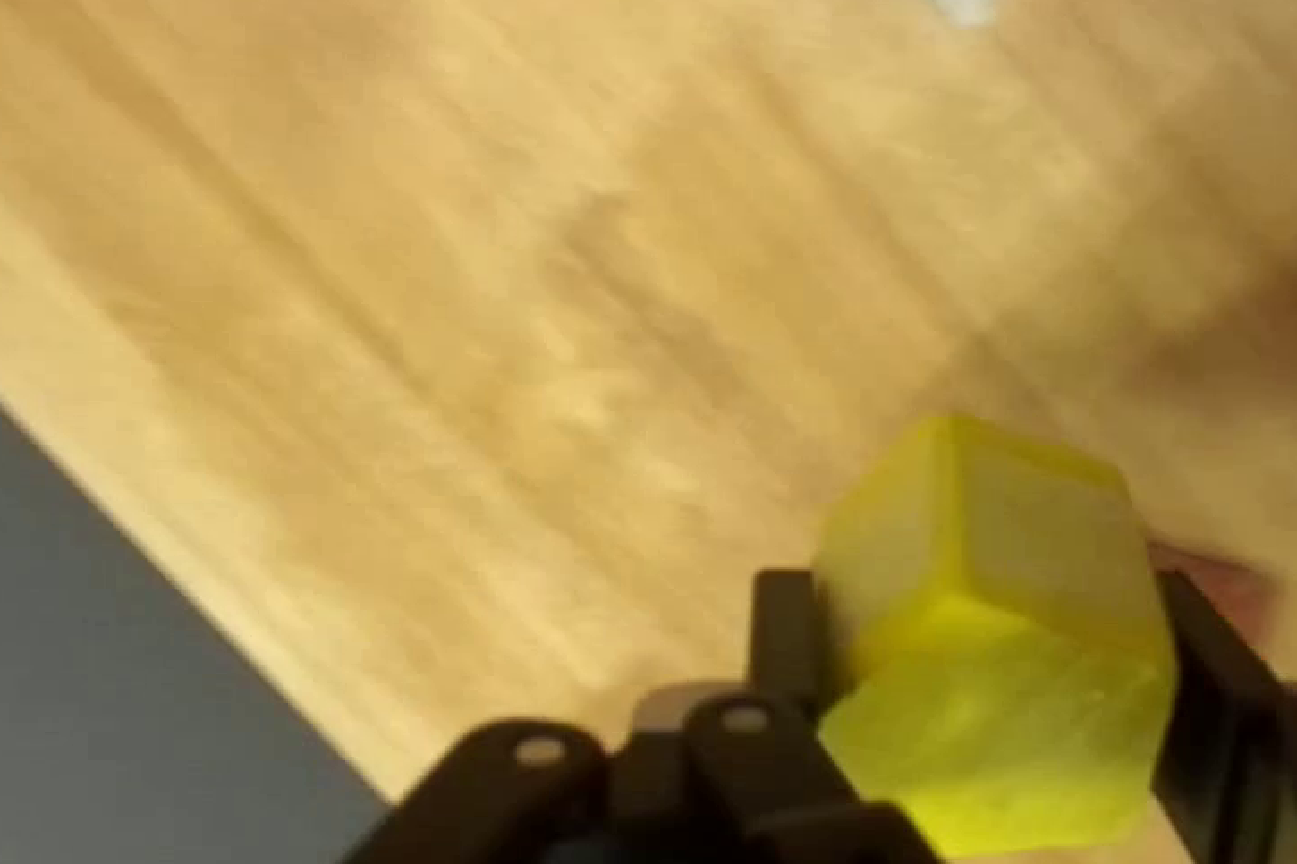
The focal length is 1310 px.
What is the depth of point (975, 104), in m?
0.229
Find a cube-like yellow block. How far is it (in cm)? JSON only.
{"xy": [997, 644], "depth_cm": 14.0}
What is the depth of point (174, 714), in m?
0.625
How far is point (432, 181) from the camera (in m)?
0.293
